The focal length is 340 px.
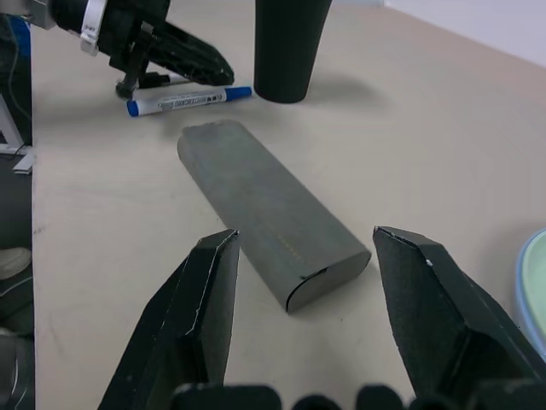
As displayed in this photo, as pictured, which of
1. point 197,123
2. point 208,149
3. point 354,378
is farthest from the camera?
point 197,123

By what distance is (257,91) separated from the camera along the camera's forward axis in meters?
0.36

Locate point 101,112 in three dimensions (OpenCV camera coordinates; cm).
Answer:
(-15.3, -8.5, 30.8)

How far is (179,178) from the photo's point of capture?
9.98 inches

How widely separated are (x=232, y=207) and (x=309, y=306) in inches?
2.85

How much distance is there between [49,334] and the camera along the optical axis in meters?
0.16

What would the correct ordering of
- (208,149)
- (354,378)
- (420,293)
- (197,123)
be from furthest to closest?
(197,123)
(208,149)
(354,378)
(420,293)

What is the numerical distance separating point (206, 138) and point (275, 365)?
0.516 feet

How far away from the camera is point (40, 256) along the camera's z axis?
0.19 metres

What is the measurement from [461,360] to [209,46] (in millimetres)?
290

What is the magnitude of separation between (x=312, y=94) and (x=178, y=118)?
15.9 centimetres

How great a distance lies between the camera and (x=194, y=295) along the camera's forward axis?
68 millimetres

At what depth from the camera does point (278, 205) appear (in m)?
0.20

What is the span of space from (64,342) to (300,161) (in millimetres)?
203

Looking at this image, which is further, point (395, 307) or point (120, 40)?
point (120, 40)

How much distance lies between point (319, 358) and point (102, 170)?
20.0 cm

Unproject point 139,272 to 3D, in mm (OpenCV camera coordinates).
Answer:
(-73, 38, 191)

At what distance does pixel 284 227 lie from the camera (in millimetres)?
185

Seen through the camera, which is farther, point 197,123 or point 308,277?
point 197,123

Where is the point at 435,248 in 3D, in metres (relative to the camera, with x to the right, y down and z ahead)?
(0.038, 0.010, 0.076)

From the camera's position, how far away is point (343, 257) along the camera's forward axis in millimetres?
172

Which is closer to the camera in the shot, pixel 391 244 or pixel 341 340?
pixel 391 244

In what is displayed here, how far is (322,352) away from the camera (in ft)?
0.55
